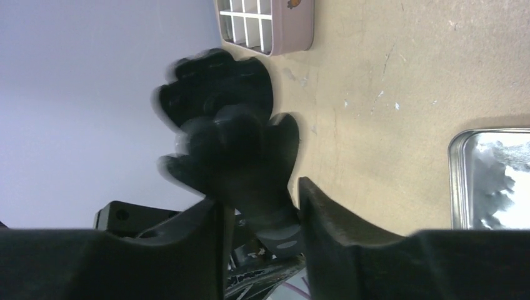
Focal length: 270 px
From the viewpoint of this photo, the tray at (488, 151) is 19.7 centimetres away.
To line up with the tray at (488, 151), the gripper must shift right.
